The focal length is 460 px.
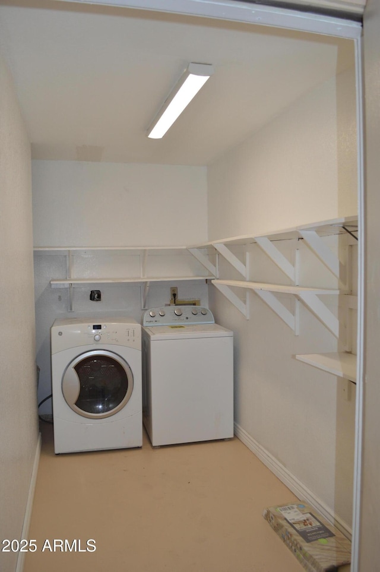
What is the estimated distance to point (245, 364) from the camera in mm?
3561

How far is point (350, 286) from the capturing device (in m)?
2.22

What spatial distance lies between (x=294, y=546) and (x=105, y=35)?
2453mm

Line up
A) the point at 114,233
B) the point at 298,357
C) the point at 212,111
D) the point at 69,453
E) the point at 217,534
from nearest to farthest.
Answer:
the point at 298,357 → the point at 217,534 → the point at 212,111 → the point at 69,453 → the point at 114,233

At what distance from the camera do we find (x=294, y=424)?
2.78 m

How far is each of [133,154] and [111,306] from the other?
1.37 metres

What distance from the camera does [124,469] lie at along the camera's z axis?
3.14 m

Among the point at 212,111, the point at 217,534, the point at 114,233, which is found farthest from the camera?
the point at 114,233

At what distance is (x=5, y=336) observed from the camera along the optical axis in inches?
71.6

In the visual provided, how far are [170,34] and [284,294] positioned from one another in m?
1.63

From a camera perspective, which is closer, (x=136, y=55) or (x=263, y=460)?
(x=136, y=55)

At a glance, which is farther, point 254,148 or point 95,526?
point 254,148

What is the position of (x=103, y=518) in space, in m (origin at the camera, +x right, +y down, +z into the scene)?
(-0.48, 1.29, 2.54)

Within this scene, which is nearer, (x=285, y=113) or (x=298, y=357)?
(x=298, y=357)

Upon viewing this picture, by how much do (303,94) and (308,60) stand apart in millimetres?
441

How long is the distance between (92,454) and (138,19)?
2858mm

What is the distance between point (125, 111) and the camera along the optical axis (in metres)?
2.79

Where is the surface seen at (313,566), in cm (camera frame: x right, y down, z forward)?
(55, 125, 204)

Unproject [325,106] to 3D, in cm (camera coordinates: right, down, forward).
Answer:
(70, -93, 238)

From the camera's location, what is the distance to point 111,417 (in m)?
3.44

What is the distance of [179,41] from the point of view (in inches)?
76.0

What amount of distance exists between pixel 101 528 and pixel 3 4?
8.00 feet

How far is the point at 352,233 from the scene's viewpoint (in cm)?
216
